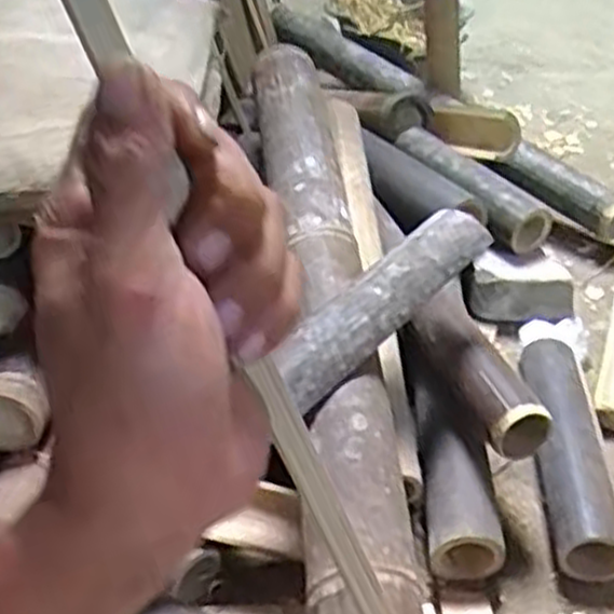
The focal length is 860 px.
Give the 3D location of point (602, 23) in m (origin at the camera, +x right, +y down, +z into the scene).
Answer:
(0.617, -0.592, 1.769)

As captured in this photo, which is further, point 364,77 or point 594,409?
point 364,77

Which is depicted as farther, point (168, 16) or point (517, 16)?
point (517, 16)

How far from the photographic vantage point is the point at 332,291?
80.2 centimetres

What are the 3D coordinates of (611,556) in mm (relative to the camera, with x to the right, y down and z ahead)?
(259, 212, 740)

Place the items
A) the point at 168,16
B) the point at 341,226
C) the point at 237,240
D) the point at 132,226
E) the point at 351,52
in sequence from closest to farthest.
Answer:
the point at 132,226
the point at 237,240
the point at 341,226
the point at 168,16
the point at 351,52

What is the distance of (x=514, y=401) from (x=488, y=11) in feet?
4.16

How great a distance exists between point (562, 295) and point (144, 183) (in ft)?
2.78

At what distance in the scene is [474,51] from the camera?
5.430 ft

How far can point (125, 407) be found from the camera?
0.23 m

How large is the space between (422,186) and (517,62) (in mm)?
669

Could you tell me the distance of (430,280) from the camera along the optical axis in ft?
2.50

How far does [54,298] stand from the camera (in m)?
0.24

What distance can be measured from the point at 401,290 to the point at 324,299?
0.09 meters

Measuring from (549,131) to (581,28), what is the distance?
42.1 cm

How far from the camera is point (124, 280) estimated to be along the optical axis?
222 millimetres

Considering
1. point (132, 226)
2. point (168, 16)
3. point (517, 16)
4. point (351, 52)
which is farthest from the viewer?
point (517, 16)

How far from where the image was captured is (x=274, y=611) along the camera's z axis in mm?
753

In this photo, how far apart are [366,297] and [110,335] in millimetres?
535

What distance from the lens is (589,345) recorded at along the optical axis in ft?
3.23

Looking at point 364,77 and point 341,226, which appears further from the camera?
point 364,77

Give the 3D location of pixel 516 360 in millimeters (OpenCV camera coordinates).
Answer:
(245, 63, 1009)

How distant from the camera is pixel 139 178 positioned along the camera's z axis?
23.1 centimetres
